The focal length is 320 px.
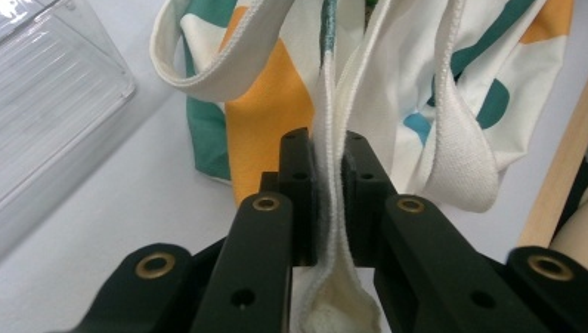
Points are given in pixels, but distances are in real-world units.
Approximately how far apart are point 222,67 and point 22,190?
5.97 inches

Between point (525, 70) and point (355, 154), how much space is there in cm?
20.8

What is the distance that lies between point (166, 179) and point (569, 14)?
0.985 feet

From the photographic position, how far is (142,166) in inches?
7.61

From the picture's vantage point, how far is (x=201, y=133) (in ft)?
0.627

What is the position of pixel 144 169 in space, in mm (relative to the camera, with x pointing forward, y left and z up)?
(193, 90, -2)

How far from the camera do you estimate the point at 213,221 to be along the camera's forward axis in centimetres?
18.8

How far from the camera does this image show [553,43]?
0.222 metres

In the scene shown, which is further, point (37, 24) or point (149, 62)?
point (149, 62)

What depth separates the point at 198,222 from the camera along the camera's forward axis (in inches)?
7.36

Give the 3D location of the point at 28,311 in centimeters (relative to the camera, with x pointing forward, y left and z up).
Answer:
(16.3, 13.3, -7.3)

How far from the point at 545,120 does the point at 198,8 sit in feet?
0.865

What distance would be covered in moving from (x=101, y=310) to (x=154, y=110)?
175mm

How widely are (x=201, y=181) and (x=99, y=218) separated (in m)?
0.059

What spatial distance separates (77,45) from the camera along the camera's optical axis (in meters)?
0.212

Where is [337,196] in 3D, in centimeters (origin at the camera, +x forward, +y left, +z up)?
(9.1, -1.2, -0.8)

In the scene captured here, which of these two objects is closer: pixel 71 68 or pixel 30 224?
pixel 30 224

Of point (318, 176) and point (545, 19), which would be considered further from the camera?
point (545, 19)

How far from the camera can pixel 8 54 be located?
204 mm

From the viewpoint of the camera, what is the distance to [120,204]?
18.5 centimetres

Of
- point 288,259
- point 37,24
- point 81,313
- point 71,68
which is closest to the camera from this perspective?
point 288,259

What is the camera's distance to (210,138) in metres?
0.188

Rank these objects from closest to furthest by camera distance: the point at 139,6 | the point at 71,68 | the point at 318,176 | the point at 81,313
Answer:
the point at 318,176
the point at 81,313
the point at 71,68
the point at 139,6
